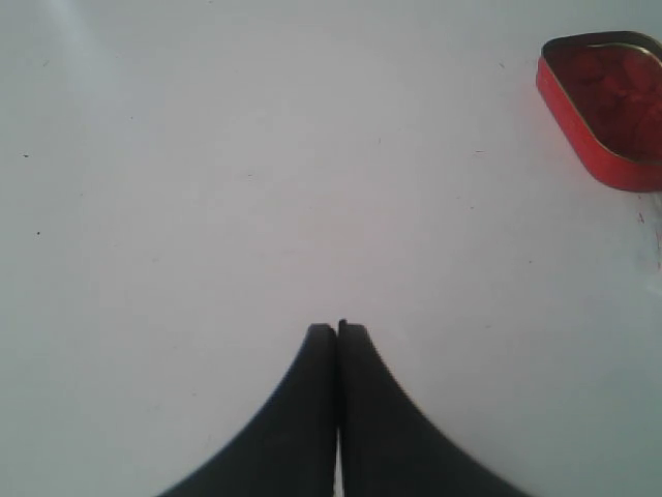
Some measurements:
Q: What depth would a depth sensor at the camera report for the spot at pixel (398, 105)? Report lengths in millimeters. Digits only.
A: 407
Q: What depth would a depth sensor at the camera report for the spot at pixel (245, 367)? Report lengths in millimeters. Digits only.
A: 254
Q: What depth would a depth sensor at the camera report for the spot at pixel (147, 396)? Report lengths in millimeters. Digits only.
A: 248
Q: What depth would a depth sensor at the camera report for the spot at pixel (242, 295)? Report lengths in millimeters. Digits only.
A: 286
